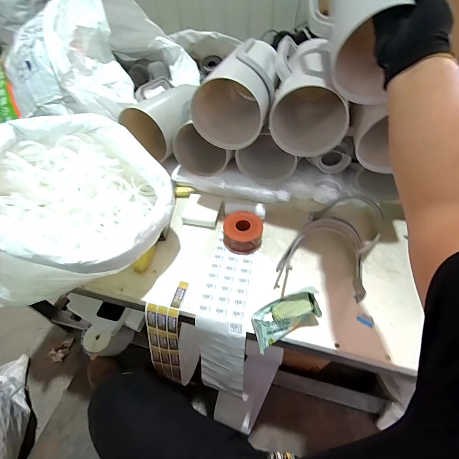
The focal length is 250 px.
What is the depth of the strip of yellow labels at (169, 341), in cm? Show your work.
Edges: (176, 288), (191, 379)
True span ≈ 23.8 cm
Apparent span = √((191 - 176)² + (379 - 288)²) = 92 px
Distance from the camera = focal length × true span / apparent span = 250 × 23.8 / 92 = 64.7 cm
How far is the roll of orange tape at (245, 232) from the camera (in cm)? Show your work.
Edges: (243, 211), (243, 254)
True span ≈ 11.0 cm
Apparent span = 254 - 211 = 43 px
Distance from the camera = focal length × true span / apparent span = 250 × 11.0 / 43 = 64.0 cm
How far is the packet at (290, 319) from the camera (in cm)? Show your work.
Edges: (253, 328), (317, 291)
True span ≈ 14.9 cm
Apparent span = √((317 - 253)² + (328 - 291)²) = 74 px
Distance from the camera = focal length × true span / apparent span = 250 × 14.9 / 74 = 50.3 cm
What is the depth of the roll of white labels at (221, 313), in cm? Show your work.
Edges: (221, 229), (207, 386)
True span ≈ 36.6 cm
Apparent span = √((221 - 207)² + (386 - 229)²) = 158 px
Distance from the camera = focal length × true span / apparent span = 250 × 36.6 / 158 = 57.9 cm
